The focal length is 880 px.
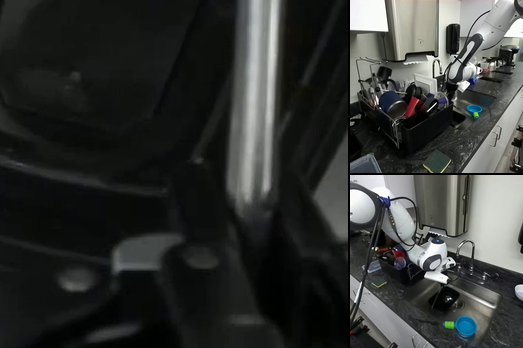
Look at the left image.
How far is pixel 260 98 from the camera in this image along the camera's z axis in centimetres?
15.6

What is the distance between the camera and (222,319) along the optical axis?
10.8cm

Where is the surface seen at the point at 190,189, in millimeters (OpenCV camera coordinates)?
(3, 3, 159)

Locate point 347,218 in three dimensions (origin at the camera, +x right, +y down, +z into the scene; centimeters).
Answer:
(6.2, 1.6, 33.1)

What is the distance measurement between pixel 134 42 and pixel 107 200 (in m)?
0.06

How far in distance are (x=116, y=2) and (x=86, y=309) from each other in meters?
0.18

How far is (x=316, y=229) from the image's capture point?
5.70 inches

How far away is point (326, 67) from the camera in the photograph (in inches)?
10.18

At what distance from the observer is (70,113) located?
30.4 cm

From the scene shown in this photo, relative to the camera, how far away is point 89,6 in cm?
28.3

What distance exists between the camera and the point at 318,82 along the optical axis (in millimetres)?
261

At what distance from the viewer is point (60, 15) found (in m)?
0.28

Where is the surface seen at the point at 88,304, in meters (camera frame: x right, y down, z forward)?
(-0.011, 0.017, 0.116)

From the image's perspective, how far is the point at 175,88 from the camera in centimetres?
30.2
